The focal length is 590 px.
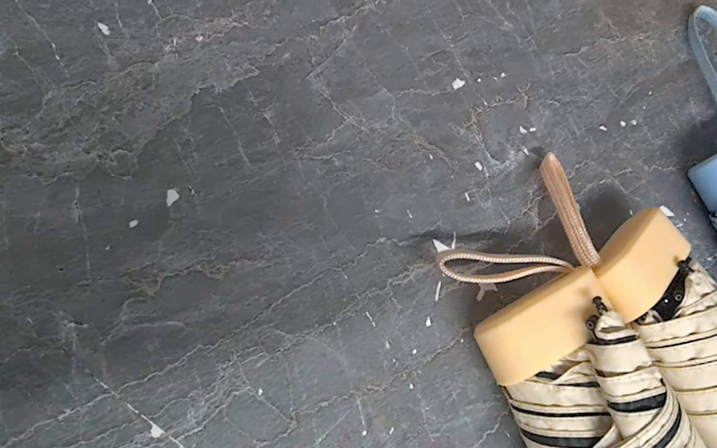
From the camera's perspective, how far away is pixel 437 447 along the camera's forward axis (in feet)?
0.757

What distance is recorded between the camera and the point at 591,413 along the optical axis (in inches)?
8.61

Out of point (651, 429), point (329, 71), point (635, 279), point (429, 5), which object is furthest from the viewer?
point (429, 5)

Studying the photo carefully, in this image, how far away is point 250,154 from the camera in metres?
0.239

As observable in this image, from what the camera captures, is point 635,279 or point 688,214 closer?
point 635,279

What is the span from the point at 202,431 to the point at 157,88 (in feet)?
0.401

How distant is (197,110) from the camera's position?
0.777ft

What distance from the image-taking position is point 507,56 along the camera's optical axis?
0.947 feet

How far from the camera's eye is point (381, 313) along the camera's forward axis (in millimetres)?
238

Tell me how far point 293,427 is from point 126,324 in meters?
0.068

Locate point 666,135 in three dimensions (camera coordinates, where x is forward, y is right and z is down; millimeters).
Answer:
(306, 162, -44)

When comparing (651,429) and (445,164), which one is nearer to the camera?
(651,429)

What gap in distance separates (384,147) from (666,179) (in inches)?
5.99

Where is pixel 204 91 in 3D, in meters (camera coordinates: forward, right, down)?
(0.240, -0.061, -0.050)

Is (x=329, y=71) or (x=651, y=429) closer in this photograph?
(x=651, y=429)

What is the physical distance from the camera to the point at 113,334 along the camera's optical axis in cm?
20.9

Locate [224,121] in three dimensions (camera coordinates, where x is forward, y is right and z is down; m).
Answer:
(0.239, -0.053, -0.039)

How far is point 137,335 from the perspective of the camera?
0.693 ft

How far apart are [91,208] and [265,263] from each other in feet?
0.212

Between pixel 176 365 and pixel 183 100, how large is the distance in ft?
0.314

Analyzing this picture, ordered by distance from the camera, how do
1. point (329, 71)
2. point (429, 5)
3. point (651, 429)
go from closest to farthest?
point (651, 429)
point (329, 71)
point (429, 5)

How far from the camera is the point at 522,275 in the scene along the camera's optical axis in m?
0.236

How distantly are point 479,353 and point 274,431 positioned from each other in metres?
0.088
